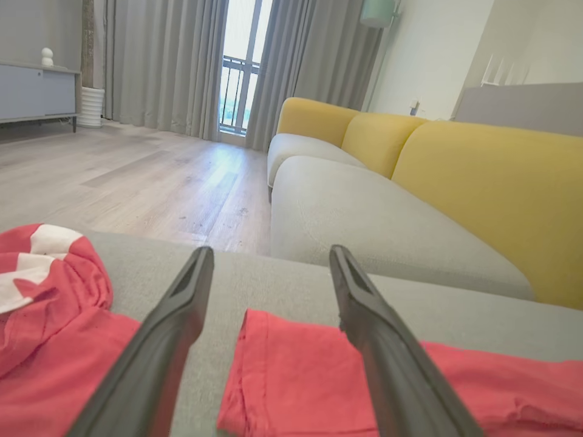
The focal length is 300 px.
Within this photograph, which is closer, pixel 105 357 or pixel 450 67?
pixel 105 357

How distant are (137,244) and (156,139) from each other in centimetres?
289.7

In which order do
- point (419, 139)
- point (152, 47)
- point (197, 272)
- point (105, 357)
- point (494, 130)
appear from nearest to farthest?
point (197, 272) < point (105, 357) < point (494, 130) < point (419, 139) < point (152, 47)

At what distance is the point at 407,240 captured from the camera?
684 mm

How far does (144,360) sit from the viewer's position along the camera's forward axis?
0.196 feet

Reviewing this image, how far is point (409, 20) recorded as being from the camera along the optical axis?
2729mm

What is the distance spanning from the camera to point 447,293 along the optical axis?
1.453ft

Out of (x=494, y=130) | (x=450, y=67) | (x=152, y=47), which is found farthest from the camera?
(x=152, y=47)

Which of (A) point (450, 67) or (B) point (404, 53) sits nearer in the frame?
(A) point (450, 67)

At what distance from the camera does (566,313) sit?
18.96 inches

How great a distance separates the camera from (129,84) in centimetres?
329.4

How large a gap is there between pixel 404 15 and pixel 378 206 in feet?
9.385

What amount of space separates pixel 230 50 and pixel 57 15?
1.689 meters

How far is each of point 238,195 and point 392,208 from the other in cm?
116.1

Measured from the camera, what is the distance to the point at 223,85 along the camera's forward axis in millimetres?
3567

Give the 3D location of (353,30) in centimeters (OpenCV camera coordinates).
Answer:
(67.6, -205.7, 333.9)

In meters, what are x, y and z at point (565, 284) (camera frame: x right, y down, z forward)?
(0.613, 0.148, 0.678)

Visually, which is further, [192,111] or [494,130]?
[192,111]

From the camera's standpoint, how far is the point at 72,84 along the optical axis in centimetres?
227.3

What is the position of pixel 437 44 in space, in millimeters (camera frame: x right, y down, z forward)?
(1010, -1206, 2142)

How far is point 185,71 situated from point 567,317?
12.345ft

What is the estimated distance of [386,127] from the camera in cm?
188.0

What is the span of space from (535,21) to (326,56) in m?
2.135
